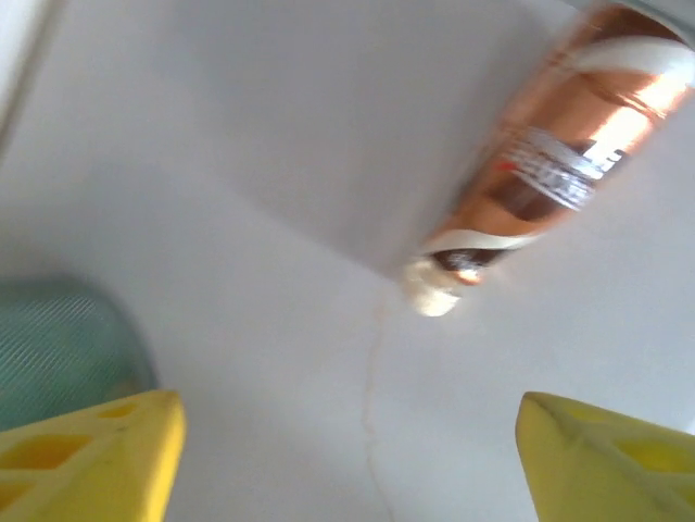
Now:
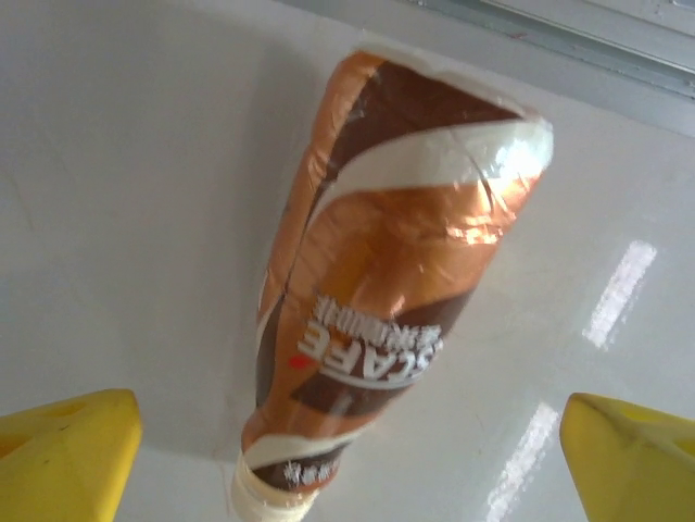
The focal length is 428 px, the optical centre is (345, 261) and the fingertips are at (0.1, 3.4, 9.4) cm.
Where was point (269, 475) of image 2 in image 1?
[446, 257]
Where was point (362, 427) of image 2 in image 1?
[519, 235]
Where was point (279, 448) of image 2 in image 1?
[460, 238]
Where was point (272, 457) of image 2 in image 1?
[451, 245]
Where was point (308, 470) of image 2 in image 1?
[470, 262]
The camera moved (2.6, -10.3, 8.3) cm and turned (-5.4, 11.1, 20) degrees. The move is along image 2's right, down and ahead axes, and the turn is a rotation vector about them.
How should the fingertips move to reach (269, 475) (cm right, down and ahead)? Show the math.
Match in image 1: (446, 257)
Lens distortion: small
With the camera's turn undone = (446, 257) rotated by (5.4, -11.1, -20) degrees = (349, 198)
Disparity in y = 198 - 475 = -277 px
Pixels from centre = 198 - 261 = -63 px
Depth = (focal length · move down - pixels from centre · move ahead) / disparity = (428 · (-10.3) - (-63) · 8.3) / (-277) = (-4408.4 - (-522.9)) / (-277) = -3885.5 / (-277) = 14.0 cm
Right of the camera = (x - centre x) · depth / focal length = (269 - 345) · 14.0 / 428 = -2.5 cm
Down from the camera = (y - centre y) · depth / focal length = (475 - 261) · 14.0 / 428 = 7.0 cm
Offset = (right, down, depth) - fingertips = (-2.5, 7.0, 14.0) - (0.1, 3.4, 9.4) = (-2.6, 3.6, 4.6) cm
Between the fingers? no
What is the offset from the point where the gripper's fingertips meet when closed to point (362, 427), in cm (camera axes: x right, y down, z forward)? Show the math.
Match in image 1: (519, 235)
Lens distortion: small
With the camera's turn undone = (519, 235) rotated by (5.4, -11.1, -20) degrees = (407, 155)
Disparity in y = 155 - 427 = -272 px
Pixels from centre = 155 - 261 = -106 px
Depth = (focal length · move down - pixels from centre · move ahead) / disparity = (428 · (-10.3) - (-106) · 8.3) / (-272) = (-4408.4 - (-879.8)) / (-272) = -3528.6 / (-272) = 13.0 cm
Right of the camera = (x - centre x) · depth / focal length = (362 - 345) · 13.0 / 428 = 0.5 cm
Down from the camera = (y - centre y) · depth / focal length = (427 - 261) · 13.0 / 428 = 5.0 cm
Offset = (right, down, depth) - fingertips = (0.5, 5.0, 13.0) - (0.1, 3.4, 9.4) = (0.4, 1.6, 3.6) cm
Between the fingers? no
